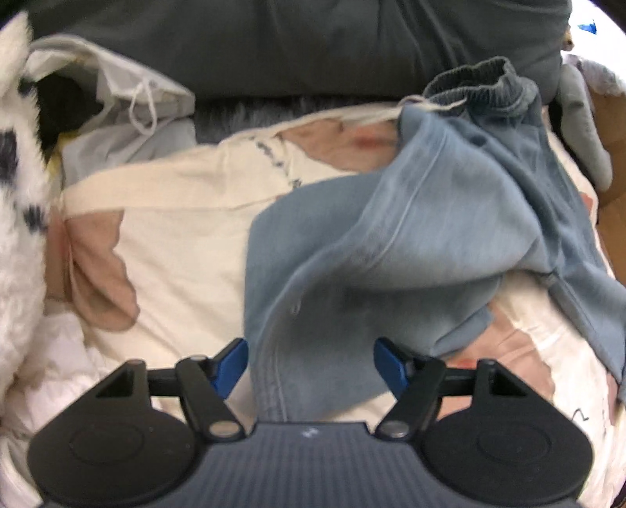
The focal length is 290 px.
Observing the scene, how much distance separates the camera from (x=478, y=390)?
7.0cm

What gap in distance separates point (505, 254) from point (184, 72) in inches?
12.83

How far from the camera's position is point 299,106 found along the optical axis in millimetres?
308

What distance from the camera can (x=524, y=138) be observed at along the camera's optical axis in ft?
1.036

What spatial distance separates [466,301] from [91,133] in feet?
1.197

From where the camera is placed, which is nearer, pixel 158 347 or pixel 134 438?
pixel 134 438

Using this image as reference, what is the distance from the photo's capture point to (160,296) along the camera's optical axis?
178 mm

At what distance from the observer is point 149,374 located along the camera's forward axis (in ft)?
0.271

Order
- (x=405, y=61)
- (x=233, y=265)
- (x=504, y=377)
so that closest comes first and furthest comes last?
1. (x=504, y=377)
2. (x=233, y=265)
3. (x=405, y=61)

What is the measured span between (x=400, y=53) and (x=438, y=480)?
1.239 feet

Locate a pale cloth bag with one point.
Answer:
(117,97)

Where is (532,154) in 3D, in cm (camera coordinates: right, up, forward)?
(33.0, 17.5, 30.9)

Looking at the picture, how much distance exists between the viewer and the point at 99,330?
153 millimetres

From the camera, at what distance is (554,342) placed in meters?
0.283

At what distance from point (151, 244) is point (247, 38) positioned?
0.209 meters

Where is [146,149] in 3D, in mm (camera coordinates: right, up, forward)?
(-158, 116, 225)

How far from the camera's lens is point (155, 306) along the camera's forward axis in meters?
0.174

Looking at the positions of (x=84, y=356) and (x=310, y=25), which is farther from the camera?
(x=310, y=25)
